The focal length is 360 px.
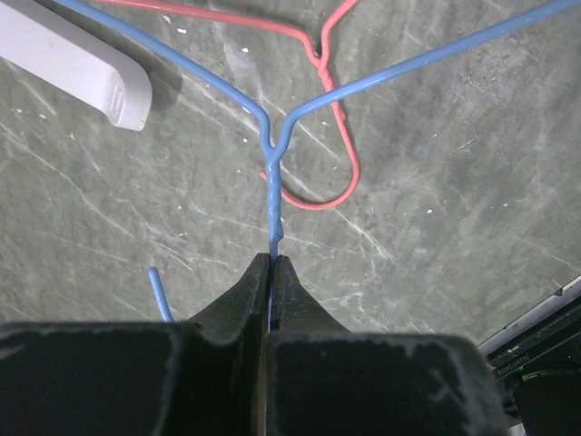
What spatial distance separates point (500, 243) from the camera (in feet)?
0.77

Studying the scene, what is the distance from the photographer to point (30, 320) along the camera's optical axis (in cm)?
40.0

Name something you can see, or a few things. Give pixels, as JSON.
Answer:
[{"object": "blue wire hanger", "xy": [272, 177]}, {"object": "red wire hanger", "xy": [320, 59]}]

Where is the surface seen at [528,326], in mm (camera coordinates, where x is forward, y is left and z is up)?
(284, -193, -86)

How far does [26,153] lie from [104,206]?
63 millimetres

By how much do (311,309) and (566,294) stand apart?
0.26 metres

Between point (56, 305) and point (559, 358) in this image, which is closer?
point (559, 358)

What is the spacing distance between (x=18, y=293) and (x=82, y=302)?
0.240ft

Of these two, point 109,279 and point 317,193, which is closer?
point 317,193

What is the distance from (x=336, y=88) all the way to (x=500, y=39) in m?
0.08

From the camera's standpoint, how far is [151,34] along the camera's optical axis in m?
0.19

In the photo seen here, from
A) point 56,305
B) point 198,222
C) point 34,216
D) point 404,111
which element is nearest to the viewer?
point 404,111

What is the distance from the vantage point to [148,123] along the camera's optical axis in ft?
0.73

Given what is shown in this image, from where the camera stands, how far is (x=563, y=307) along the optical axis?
265mm

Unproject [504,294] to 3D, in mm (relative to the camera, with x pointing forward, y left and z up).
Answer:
(264, -161, -56)

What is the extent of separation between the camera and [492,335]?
294 mm

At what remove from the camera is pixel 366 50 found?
0.18m

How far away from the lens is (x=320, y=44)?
0.588 ft
